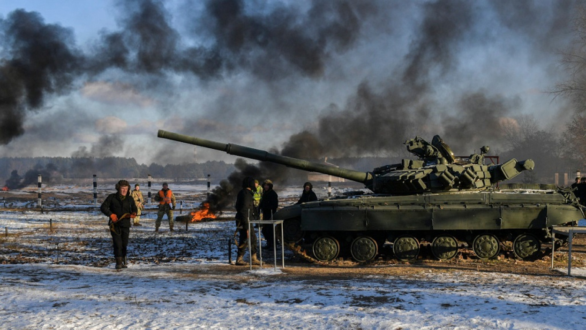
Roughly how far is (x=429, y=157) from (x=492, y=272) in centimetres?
399

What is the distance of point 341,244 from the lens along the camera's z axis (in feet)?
40.9

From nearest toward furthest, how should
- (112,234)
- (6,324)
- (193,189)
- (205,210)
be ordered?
(6,324) → (112,234) → (205,210) → (193,189)

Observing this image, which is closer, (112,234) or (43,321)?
(43,321)

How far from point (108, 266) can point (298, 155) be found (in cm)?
1775

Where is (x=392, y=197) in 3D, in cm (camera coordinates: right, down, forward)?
(217, 71, 1203)

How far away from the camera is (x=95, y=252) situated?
42.9 feet

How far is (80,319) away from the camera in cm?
624

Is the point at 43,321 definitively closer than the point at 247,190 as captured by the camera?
Yes

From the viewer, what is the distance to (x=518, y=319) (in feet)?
20.7

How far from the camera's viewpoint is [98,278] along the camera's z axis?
9234 millimetres

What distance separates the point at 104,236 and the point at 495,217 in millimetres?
10787

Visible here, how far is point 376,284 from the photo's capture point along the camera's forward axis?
8758 mm

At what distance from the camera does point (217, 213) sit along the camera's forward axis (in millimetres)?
25109

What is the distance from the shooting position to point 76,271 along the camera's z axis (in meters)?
10.0

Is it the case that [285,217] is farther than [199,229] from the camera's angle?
No

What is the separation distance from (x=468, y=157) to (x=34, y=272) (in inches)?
384

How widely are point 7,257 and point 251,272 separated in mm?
5889

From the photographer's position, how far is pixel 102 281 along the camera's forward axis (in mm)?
8859

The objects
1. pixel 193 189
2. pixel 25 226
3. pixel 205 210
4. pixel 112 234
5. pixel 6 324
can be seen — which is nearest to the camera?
pixel 6 324

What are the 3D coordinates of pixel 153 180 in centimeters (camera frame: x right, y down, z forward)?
(-1960, 224, 7712)

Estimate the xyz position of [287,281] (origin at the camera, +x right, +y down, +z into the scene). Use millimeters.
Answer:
(-91, 1959, 9250)

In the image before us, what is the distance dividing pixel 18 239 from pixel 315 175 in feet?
153
